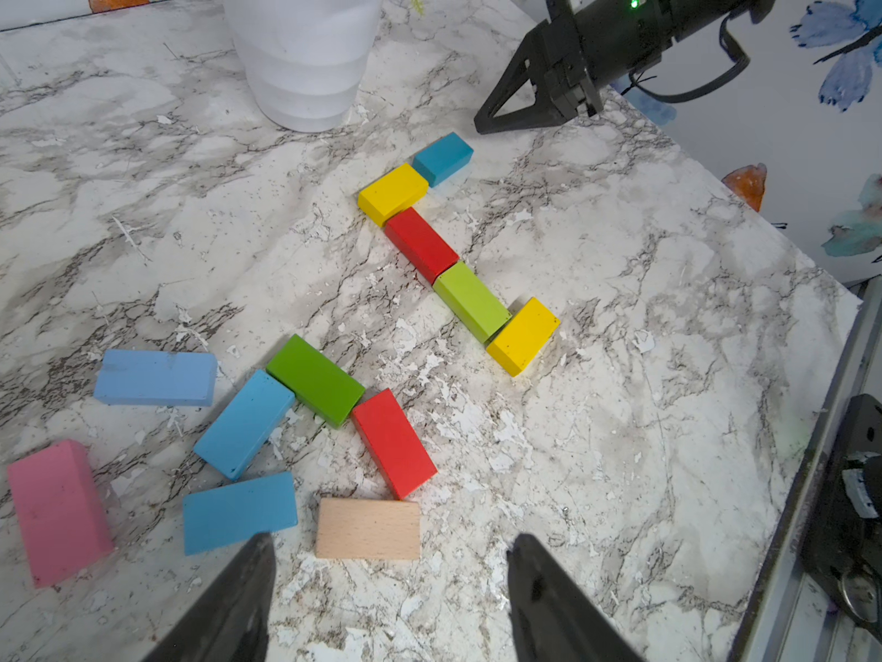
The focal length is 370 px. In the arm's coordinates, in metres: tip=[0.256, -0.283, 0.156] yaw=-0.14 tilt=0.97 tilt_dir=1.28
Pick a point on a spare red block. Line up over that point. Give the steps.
Spare red block: pixel (393, 443)
Spot straight below the gripper: (340, 546)
Offset right in the picture ≈ 0.030 m
Offset up in the picture ≈ 0.054 m
Picture right, in the arm's axes = (cos(yaw), sin(yaw)) = (cos(-0.14), sin(-0.14)) = (0.990, -0.140)
Picture up, in the arm's axes = (-sin(yaw), cos(yaw)) = (0.140, 0.990)
Move = offset right × picture right + offset up × picture up = 0.030 × (0.990, -0.140) + 0.054 × (0.140, 0.990) = (0.037, 0.049) m
New position = tip + move = (0.256, -0.283) + (0.037, 0.049) = (0.293, -0.234) m
Length of the move = √(0.037² + 0.049²) = 0.061 m
Lined up already (within 0.02 m)? 0.061 ≥ 0.02, so no
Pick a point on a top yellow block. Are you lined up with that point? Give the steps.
Top yellow block: pixel (393, 194)
Spot straight below the gripper: (340, 546)
Offset right in the picture ≈ 0.028 m
Offset up in the picture ≈ 0.250 m
Picture right, in the arm's axes = (cos(yaw), sin(yaw)) = (cos(-0.14), sin(-0.14)) = (0.990, -0.140)
Picture up, in the arm's axes = (-sin(yaw), cos(yaw)) = (0.140, 0.990)
Move = offset right × picture right + offset up × picture up = 0.028 × (0.990, -0.140) + 0.250 × (0.140, 0.990) = (0.063, 0.244) m
New position = tip + move = (0.256, -0.283) + (0.063, 0.244) = (0.319, -0.039) m
Length of the move = √(0.063² + 0.244²) = 0.252 m
Lined up (within 0.02 m)? 0.252 ≥ 0.02, so no
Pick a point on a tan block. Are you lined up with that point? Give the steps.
Tan block: pixel (369, 527)
Spot straight below the gripper: (340, 546)
Offset right in the picture ≈ 0.016 m
Offset up in the picture ≈ 0.009 m
Picture right, in the arm's axes = (cos(yaw), sin(yaw)) = (cos(-0.14), sin(-0.14)) = (0.990, -0.140)
Picture up, in the arm's axes = (-sin(yaw), cos(yaw)) = (0.140, 0.990)
Move = offset right × picture right + offset up × picture up = 0.016 × (0.990, -0.140) + 0.009 × (0.140, 0.990) = (0.017, 0.007) m
New position = tip + move = (0.256, -0.283) + (0.017, 0.007) = (0.273, -0.276) m
Length of the move = √(0.017² + 0.007²) = 0.018 m
Lined up (within 0.02 m)? 0.018 < 0.02, so yes
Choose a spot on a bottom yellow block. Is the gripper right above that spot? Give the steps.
Bottom yellow block: pixel (523, 334)
Spot straight below the gripper: (340, 546)
Offset right in the picture ≈ 0.134 m
Offset up in the picture ≈ 0.137 m
Picture right, in the arm's axes = (cos(yaw), sin(yaw)) = (cos(-0.14), sin(-0.14)) = (0.990, -0.140)
Picture up, in the arm's axes = (-sin(yaw), cos(yaw)) = (0.140, 0.990)
Move = offset right × picture right + offset up × picture up = 0.134 × (0.990, -0.140) + 0.137 × (0.140, 0.990) = (0.152, 0.117) m
New position = tip + move = (0.256, -0.283) + (0.152, 0.117) = (0.408, -0.166) m
Length of the move = √(0.152² + 0.117²) = 0.192 m
Lined up (within 0.02 m)? 0.192 ≥ 0.02, so no
